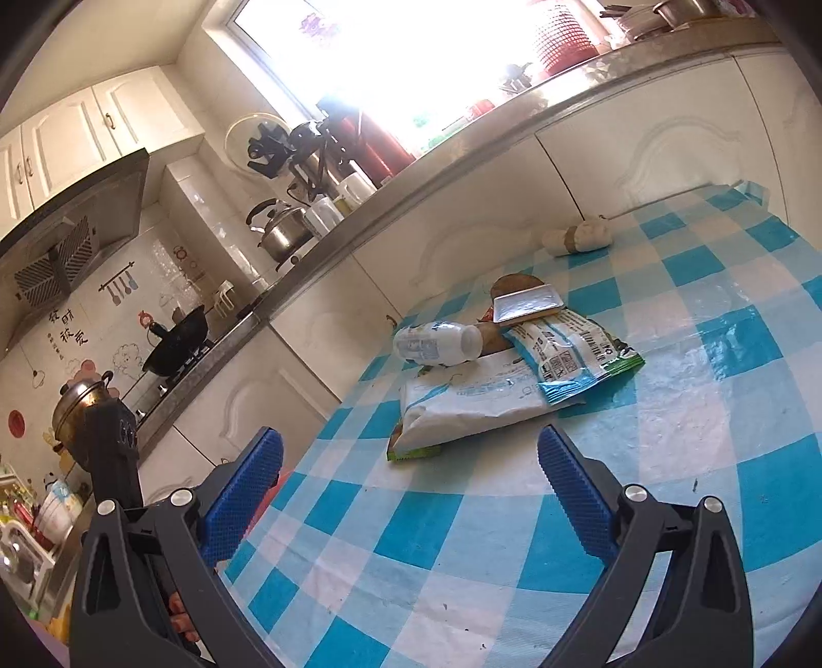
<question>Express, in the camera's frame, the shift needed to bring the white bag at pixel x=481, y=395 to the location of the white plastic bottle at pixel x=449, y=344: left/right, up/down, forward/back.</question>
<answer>20 mm to the left; 38 mm up; 33 mm forward</answer>
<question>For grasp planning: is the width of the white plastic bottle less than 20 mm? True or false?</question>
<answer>false</answer>
